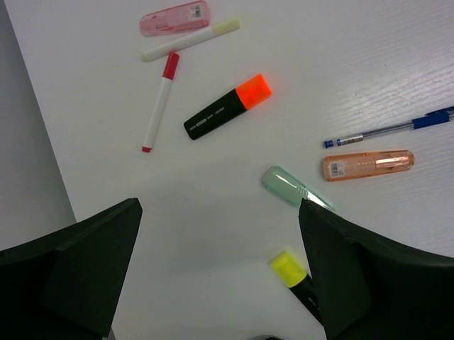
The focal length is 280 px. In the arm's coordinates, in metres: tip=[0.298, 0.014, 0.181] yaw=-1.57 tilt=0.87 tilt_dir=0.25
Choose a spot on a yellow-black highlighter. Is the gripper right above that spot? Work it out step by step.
Yellow-black highlighter: pixel (295, 278)
Spot straight below the gripper: (264, 181)
Offset right in the image: about 0.034 m
Offset up in the image: about -0.107 m
Image right, in the arm's axes = (cos(yaw), sin(yaw)) = (cos(-1.57), sin(-1.57)) = (0.001, -1.000)
Image up, in the arm's axes = (-sin(yaw), cos(yaw)) = (1.000, 0.001)
Move = offset right * image right + offset up * image up = 0.034 * (0.001, -1.000) + (-0.107) * (1.000, 0.001) = (-0.107, -0.034) m
New position = tip + move = (0.298, 0.014) + (-0.107, -0.034) = (0.191, -0.020) m
Distance to move = sqrt((-0.107)^2 + (-0.034)^2) = 0.112 m
Lined up (within 0.02 m)? 0.112 >= 0.02, so no
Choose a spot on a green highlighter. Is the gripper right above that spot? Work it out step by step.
Green highlighter: pixel (278, 180)
Spot straight below the gripper: (264, 181)
Offset right in the image: about 0.015 m
Offset up in the image: about 0.000 m
Image right, in the arm's axes = (cos(yaw), sin(yaw)) = (cos(-1.57), sin(-1.57)) = (0.001, -1.000)
Image up, in the arm's axes = (-sin(yaw), cos(yaw)) = (1.000, 0.001)
Move = offset right * image right + offset up * image up = 0.015 * (0.001, -1.000) + 0.000 * (1.000, 0.001) = (0.000, -0.015) m
New position = tip + move = (0.298, 0.014) + (0.000, -0.015) = (0.298, -0.001) m
Distance to move = sqrt(0.000^2 + (-0.015)^2) = 0.015 m
Lined up (within 0.02 m)? 0.015 < 0.02, so yes
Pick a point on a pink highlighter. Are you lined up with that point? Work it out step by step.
Pink highlighter: pixel (189, 17)
Spot straight below the gripper: (264, 181)
Offset right in the image: about -0.080 m
Offset up in the image: about 0.181 m
Image right, in the arm's axes = (cos(yaw), sin(yaw)) = (cos(-1.57), sin(-1.57)) = (0.001, -1.000)
Image up, in the arm's axes = (-sin(yaw), cos(yaw)) = (1.000, 0.001)
Move = offset right * image right + offset up * image up = -0.080 * (0.001, -1.000) + 0.181 * (1.000, 0.001) = (0.181, 0.080) m
New position = tip + move = (0.298, 0.014) + (0.181, 0.080) = (0.479, 0.094) m
Distance to move = sqrt(0.181^2 + 0.080^2) = 0.198 m
Lined up (within 0.02 m)? 0.198 >= 0.02, so no
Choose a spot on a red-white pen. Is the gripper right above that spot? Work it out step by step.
Red-white pen: pixel (172, 60)
Spot straight below the gripper: (264, 181)
Offset right in the image: about -0.105 m
Offset up in the image: about 0.138 m
Image right, in the arm's axes = (cos(yaw), sin(yaw)) = (cos(-1.57), sin(-1.57)) = (0.001, -1.000)
Image up, in the arm's axes = (-sin(yaw), cos(yaw)) = (1.000, 0.001)
Move = offset right * image right + offset up * image up = -0.105 * (0.001, -1.000) + 0.138 * (1.000, 0.001) = (0.138, 0.105) m
New position = tip + move = (0.298, 0.014) + (0.138, 0.105) = (0.436, 0.119) m
Distance to move = sqrt(0.138^2 + 0.105^2) = 0.173 m
Lined up (within 0.02 m)? 0.173 >= 0.02, so no
